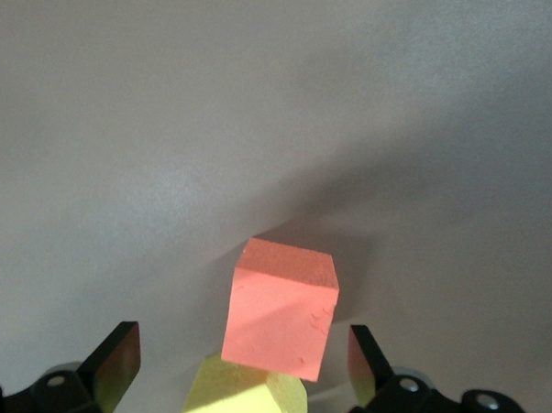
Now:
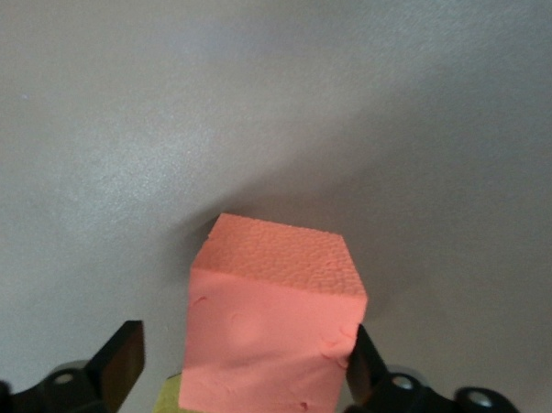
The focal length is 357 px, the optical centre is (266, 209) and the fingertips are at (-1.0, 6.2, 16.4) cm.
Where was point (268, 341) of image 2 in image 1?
[278, 315]
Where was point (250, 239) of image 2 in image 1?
[270, 254]
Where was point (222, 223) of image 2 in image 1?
[251, 244]
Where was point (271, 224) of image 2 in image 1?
[284, 246]
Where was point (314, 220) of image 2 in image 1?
[312, 244]
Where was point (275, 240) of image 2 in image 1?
[286, 255]
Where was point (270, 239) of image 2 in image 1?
[282, 255]
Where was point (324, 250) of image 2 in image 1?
[317, 263]
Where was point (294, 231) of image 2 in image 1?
[299, 250]
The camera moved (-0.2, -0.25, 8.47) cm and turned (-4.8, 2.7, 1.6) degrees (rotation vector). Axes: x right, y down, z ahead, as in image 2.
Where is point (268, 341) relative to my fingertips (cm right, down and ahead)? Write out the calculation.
Same point in image 1: (278, 315)
Lens distortion: small
Without the rotation = (278, 315) rotated by (4.8, -2.7, -1.6) degrees = (264, 283)
Parallax in y = 283 - 341 = -58 px
Pixels from centre = 283 - 209 = 74 px
Depth = (focal length × move down - pixels from centre × move ahead) / parallax = (357 × (-0.25) - 74 × 8.47) / (-58) = (-89.25 - 626.78) / (-58) = -716.03 / (-58) = 12.3 cm
Right of the camera = (x - centre x) × depth / focal length = (268 - 266) × 12.3 / 357 = 0.1 cm
Down from the camera = (y - centre y) × depth / focal length = (341 - 209) × 12.3 / 357 = 4.5 cm
Offset = (right, down, depth) - fingertips = (0.1, 4.5, 12.3) - (-1.0, 6.2, 16.4) = (1.1, -1.7, -4.1) cm
Would the fingertips close on that exact spot? no
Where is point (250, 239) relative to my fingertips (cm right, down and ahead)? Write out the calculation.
Same point in image 1: (270, 254)
Lens distortion: small
Without the rotation = (270, 254) rotated by (4.8, -2.7, -1.6) degrees = (254, 224)
Parallax in y = 224 - 239 = -15 px
Pixels from centre = 224 - 209 = 15 px
Depth = (focal length × move down - pixels from centre × move ahead) / parallax = (357 × (-0.25) - 15 × 8.47) / (-15) = (-89.25 - 127.05) / (-15) = -216.3 / (-15) = 14.4 cm
Right of the camera = (x - centre x) × depth / focal length = (250 - 266) × 14.4 / 357 = -0.6 cm
Down from the camera = (y - centre y) × depth / focal length = (239 - 209) × 14.4 / 357 = 1.2 cm
Offset = (right, down, depth) - fingertips = (-0.6, 1.2, 14.4) - (-1.0, 6.2, 16.4) = (0.4, -5.0, -2.0) cm
Would the fingertips close on that exact spot? no
